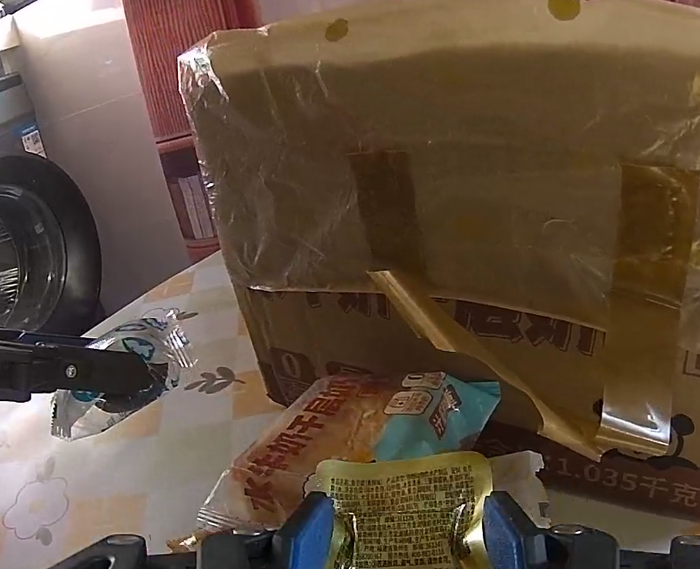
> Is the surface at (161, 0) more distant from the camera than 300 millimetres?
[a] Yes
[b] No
[a]
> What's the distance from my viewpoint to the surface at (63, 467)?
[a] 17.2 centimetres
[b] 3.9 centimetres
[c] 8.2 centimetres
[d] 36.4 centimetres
[d]
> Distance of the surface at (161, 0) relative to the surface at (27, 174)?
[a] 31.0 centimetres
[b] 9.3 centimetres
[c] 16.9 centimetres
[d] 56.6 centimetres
[d]
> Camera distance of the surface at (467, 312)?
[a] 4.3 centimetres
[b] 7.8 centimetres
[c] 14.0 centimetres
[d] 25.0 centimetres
[d]
